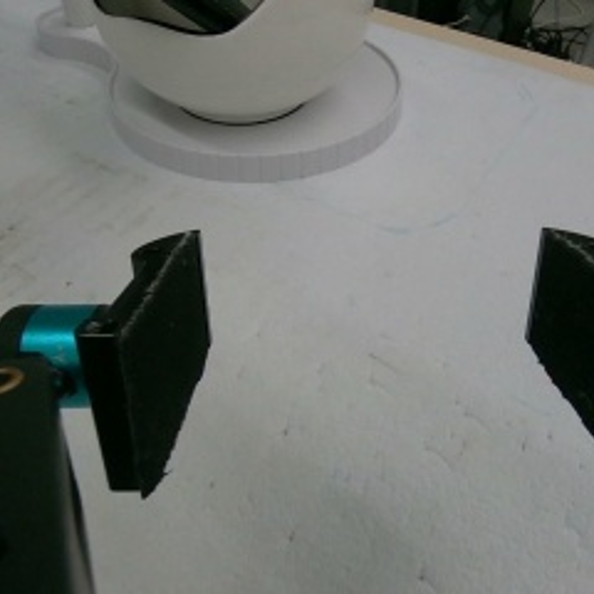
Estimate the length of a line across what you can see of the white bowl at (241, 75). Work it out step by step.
Physical span: about 11.0 cm
Edge pixels: (118, 65), (351, 59)
Apparent span = sqrt((351 - 118)^2 + (65 - 59)^2) = 233 px
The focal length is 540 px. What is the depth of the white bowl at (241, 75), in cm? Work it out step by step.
Distance = focal length * physical span / apparent span = 540 * 11.0 / 233 = 25.5 cm
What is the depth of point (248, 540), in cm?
15.2
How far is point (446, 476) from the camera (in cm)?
16.7
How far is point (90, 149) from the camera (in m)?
0.281
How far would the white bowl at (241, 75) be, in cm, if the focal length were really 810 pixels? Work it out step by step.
Distance = focal length * physical span / apparent span = 810 * 11.0 / 233 = 38.2 cm
